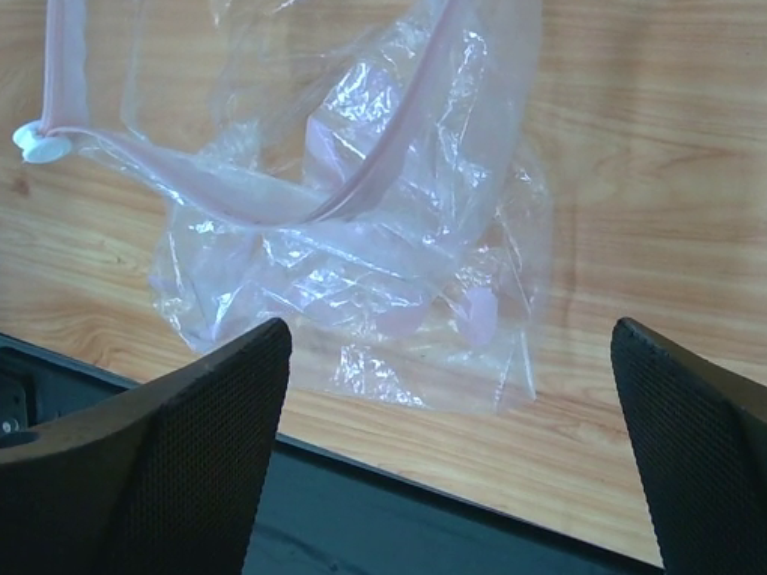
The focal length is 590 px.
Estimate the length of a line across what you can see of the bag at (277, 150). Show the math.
Real size: about 19.3 cm
Edges: (23, 150), (528, 150)
Size in the image = 528 - 23 = 505 px
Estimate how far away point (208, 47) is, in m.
0.32
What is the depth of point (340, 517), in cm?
33.1
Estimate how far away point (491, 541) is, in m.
0.29
